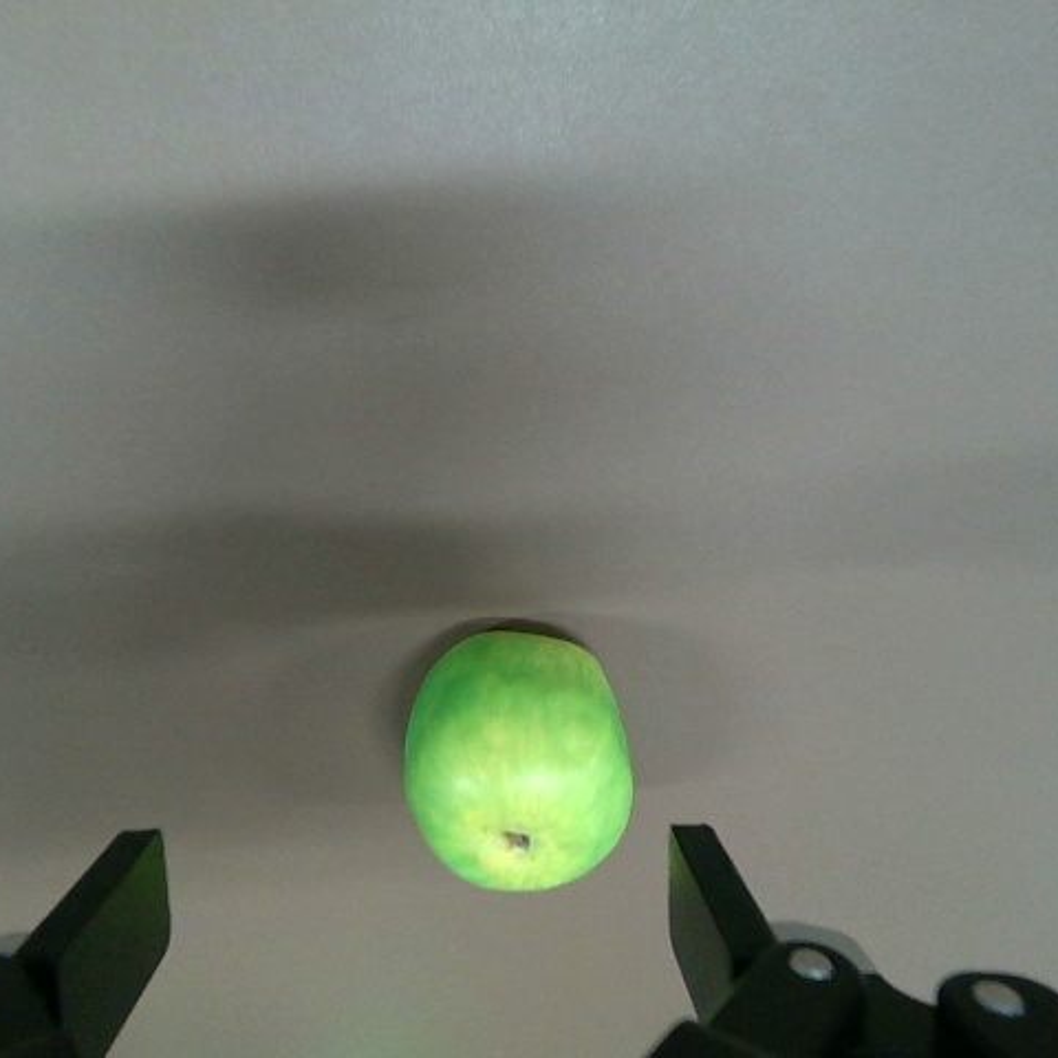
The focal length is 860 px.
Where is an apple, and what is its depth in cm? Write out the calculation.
Position in the image: (516, 737)
Edge pixels: (519, 631), (519, 889)
Span in the image = 889 − 631 = 258 px
True span ≈ 8.3 cm
Depth = focal length × true span / span in the image = 860 × 8.3 / 258 = 27.7 cm
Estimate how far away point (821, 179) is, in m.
0.243
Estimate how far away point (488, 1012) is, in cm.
40.3
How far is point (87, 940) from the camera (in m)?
0.118
